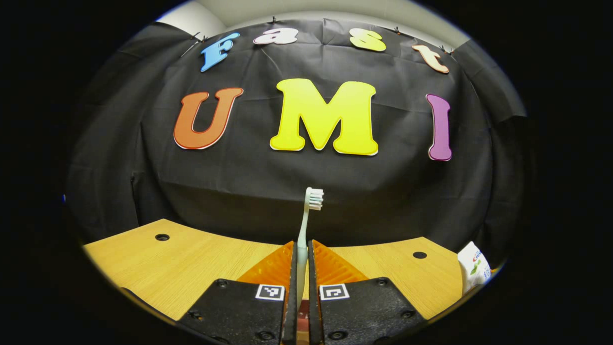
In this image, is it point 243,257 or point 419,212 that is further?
point 419,212

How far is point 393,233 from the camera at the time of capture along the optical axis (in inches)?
18.90

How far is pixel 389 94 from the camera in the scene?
47.8 centimetres

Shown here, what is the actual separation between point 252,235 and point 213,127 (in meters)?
0.43

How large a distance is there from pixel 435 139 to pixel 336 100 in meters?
0.40

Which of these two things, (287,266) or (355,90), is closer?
(287,266)

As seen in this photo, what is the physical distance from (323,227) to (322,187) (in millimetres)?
141

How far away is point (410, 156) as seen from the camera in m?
0.46

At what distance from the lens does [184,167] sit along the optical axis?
0.44 meters

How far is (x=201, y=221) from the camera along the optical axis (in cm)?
44.2

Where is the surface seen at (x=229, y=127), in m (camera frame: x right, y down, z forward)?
(-0.253, -0.171, 0.470)

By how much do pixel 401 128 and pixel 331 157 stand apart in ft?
0.94

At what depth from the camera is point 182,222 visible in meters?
0.44

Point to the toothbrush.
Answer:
(302,235)

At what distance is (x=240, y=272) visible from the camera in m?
0.26

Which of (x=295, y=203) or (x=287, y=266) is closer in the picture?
(x=287, y=266)

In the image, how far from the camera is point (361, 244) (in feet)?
1.53

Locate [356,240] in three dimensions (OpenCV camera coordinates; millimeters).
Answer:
(166, 254, 466)
